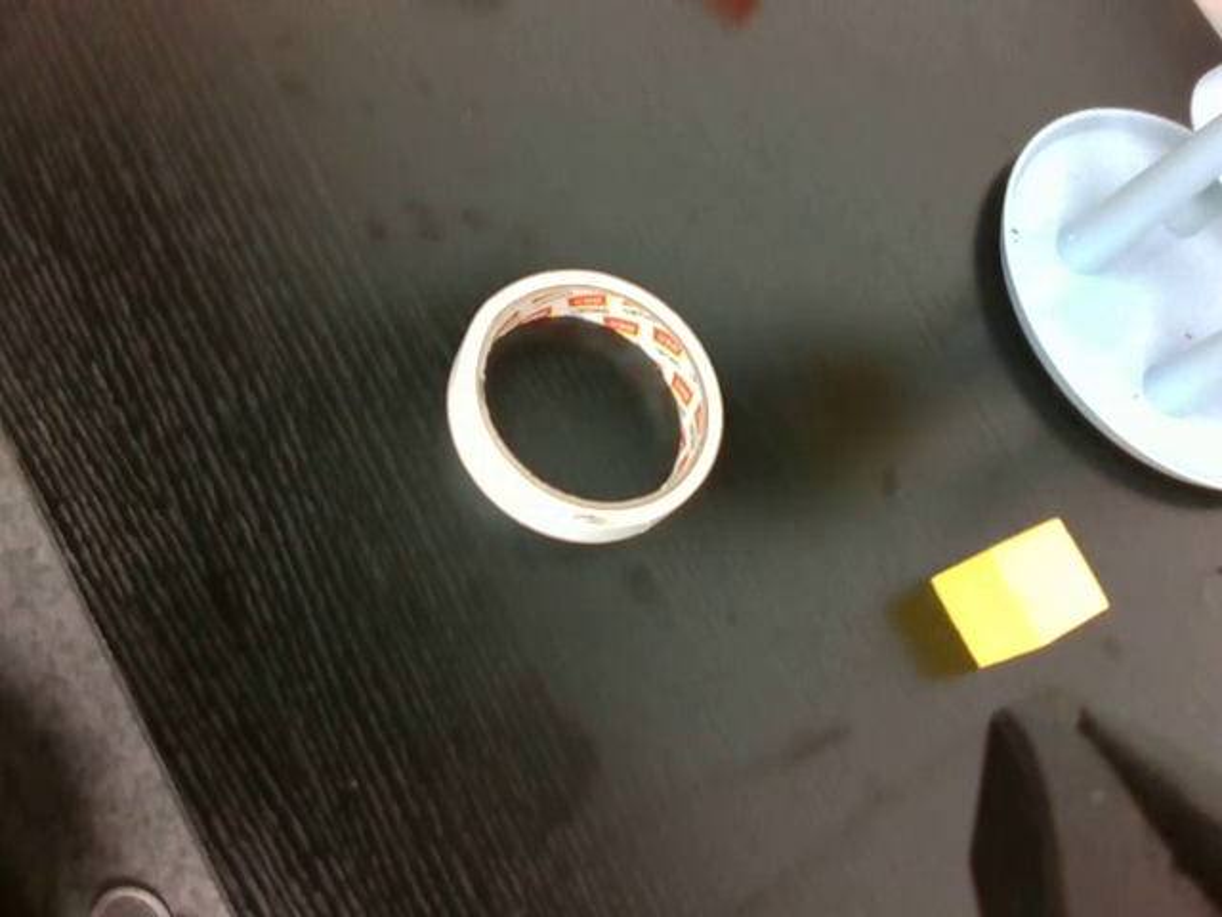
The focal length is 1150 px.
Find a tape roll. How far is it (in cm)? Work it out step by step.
Location: (596, 297)
Edges: (482, 306), (680, 505)
Apparent size = √((680 - 482)² + (505 - 306)²) = 281 px
Real size ≈ 8.8 cm
Distance from the camera = focal length × real size / apparent size = 1150 × 8.8 / 281 = 36.0 cm
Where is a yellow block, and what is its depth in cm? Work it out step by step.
Location: (1012, 600)
Edges: (957, 627), (1085, 563)
Apparent size = √((1085 - 957)² + (627 - 563)²) = 143 px
Real size ≈ 4.6 cm
Distance from the camera = focal length × real size / apparent size = 1150 × 4.6 / 143 = 37.0 cm
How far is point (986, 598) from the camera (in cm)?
38.4
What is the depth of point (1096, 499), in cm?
44.6
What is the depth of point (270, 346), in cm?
34.8
